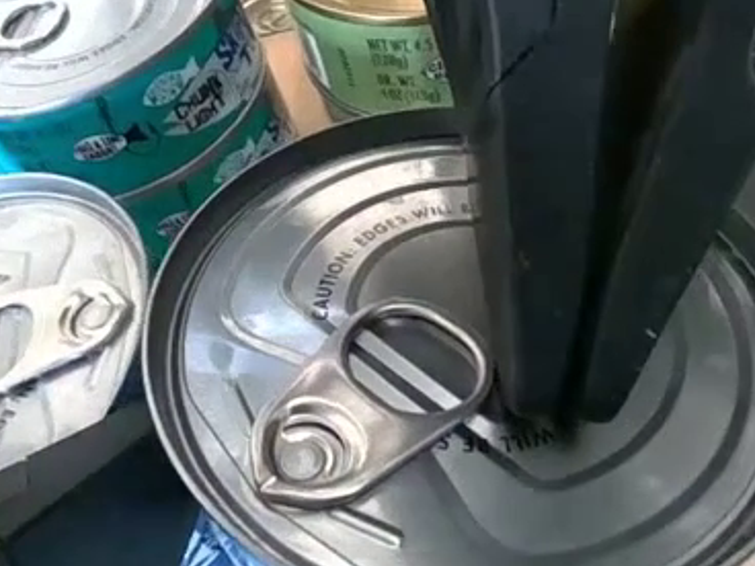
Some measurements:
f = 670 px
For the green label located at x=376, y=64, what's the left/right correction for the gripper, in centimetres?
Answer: Left 1.8 cm
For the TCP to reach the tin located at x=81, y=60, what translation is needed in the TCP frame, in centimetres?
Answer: Left 9.0 cm, up 5.3 cm, forward 7.2 cm
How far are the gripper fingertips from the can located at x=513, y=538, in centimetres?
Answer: About 3.7 cm
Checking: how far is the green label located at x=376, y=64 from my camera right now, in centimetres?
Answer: About 15.3 cm
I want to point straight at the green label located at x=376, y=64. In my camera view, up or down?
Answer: Up
